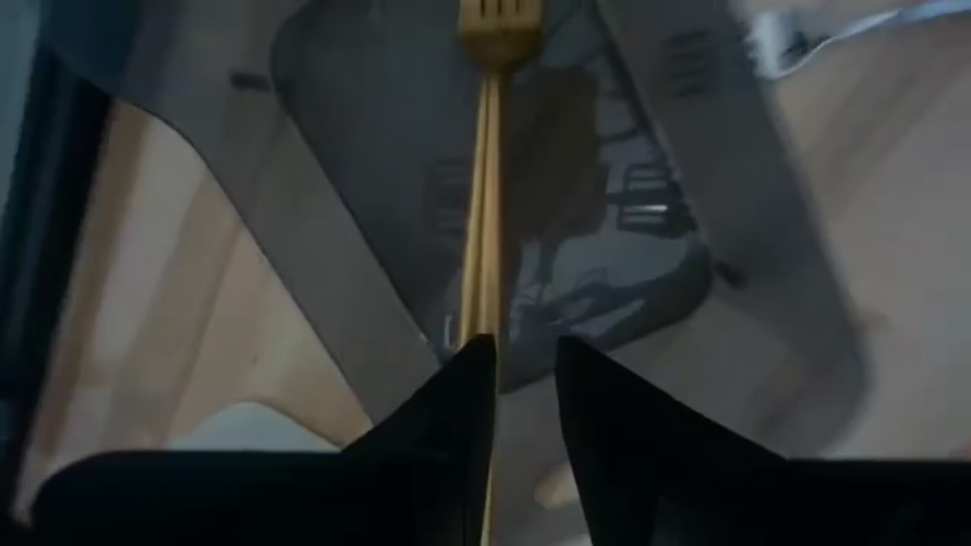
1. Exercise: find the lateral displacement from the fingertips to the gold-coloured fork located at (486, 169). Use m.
Left by 0.011 m.
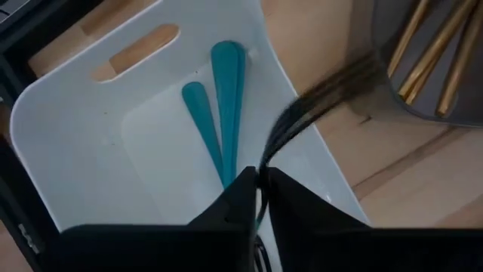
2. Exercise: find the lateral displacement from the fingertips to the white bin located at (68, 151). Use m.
Left by 0.113 m.
